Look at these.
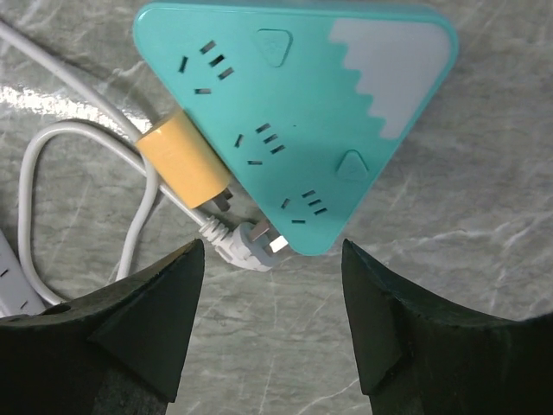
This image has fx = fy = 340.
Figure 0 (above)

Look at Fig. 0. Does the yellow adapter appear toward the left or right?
Left
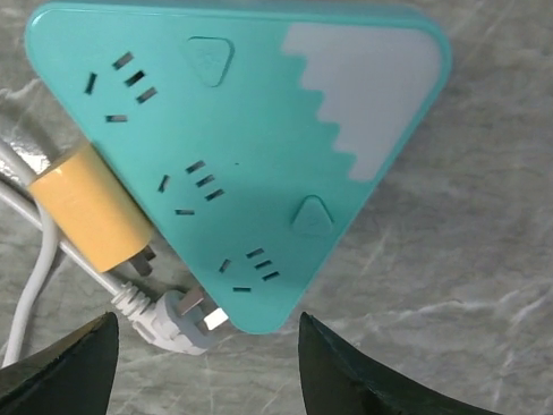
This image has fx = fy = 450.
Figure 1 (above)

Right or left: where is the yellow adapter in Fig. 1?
Left
